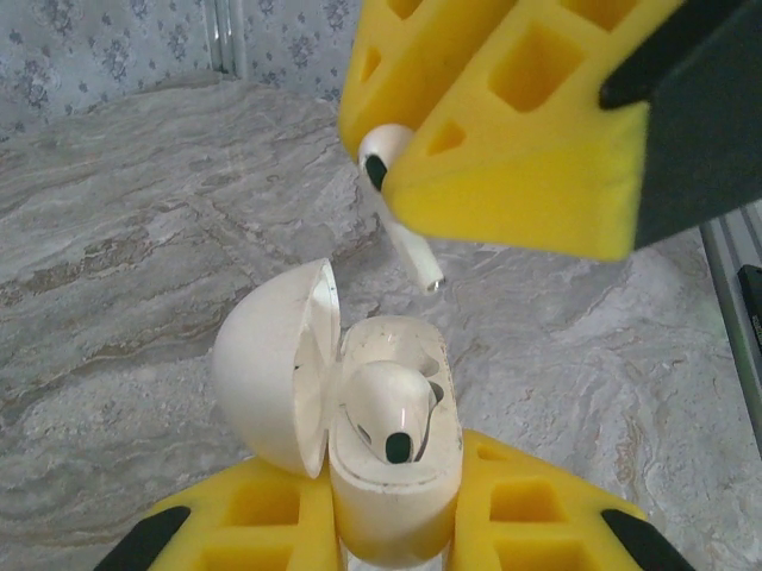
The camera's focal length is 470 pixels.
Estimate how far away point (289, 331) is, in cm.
6.9
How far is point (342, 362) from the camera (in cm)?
8.1
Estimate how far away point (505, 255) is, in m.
0.427
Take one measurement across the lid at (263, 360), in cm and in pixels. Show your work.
True size ≈ 1.8 cm
Edge pixels: (213, 354), (328, 369)
Size in the image = sqrt((328 - 213)^2 + (369 - 354)^2) = 116 px
